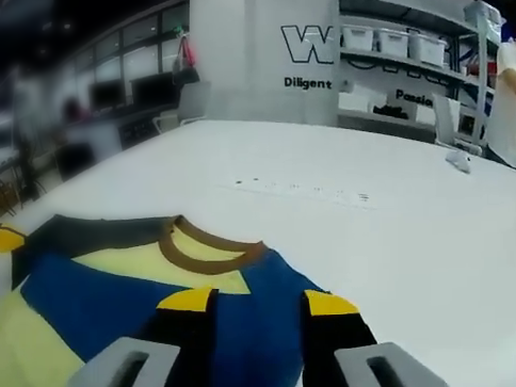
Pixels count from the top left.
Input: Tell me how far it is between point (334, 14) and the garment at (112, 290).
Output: Close to 2117 mm.
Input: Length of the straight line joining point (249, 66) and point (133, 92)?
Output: The distance is about 2131 mm.
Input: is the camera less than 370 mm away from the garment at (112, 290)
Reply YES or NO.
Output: YES
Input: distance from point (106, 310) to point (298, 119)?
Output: Looks like 1025 mm.
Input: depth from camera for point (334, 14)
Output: Estimated at 1347 mm.
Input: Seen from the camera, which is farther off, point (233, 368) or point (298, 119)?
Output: Point (298, 119) lies farther out.
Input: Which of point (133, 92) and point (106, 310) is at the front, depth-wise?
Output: Point (106, 310) is nearer.
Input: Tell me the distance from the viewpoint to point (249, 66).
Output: Roughly 2222 mm.
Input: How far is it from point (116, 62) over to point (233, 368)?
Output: Around 4883 mm.
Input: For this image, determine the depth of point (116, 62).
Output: It's about 3183 mm away.
